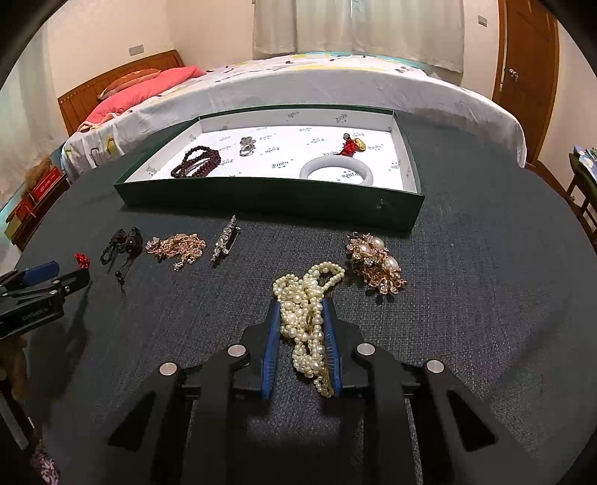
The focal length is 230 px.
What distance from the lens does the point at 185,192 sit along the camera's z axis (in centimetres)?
18.5

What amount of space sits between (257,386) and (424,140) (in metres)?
0.368

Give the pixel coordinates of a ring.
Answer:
(246, 149)

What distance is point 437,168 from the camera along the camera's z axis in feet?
0.740

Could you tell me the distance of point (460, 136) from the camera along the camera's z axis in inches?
12.74

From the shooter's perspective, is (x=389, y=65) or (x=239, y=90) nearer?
(x=239, y=90)

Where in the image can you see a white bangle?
(335, 172)

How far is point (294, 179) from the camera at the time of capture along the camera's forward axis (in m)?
0.152

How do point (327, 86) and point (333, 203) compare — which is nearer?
point (333, 203)

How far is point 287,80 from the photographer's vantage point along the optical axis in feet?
1.373

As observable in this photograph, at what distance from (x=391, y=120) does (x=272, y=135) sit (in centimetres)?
17.0

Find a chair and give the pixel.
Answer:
(583, 177)

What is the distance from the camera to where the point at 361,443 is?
7.9 centimetres

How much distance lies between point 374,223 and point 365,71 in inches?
16.89

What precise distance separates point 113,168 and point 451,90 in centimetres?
75.4

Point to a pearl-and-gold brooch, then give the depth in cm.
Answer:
(377,265), 13.5 cm

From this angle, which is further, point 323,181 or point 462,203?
point 462,203

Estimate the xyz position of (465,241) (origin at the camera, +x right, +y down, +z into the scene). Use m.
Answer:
(0.134, -0.007, 0.152)

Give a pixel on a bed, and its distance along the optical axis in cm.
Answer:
(298, 86), 42.2 cm

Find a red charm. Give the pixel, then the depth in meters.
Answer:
(350, 146), 0.234 meters

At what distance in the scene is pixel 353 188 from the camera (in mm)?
146

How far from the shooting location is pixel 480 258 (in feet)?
0.458

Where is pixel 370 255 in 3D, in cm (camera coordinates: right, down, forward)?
(4.1, 0.3, 13.2)
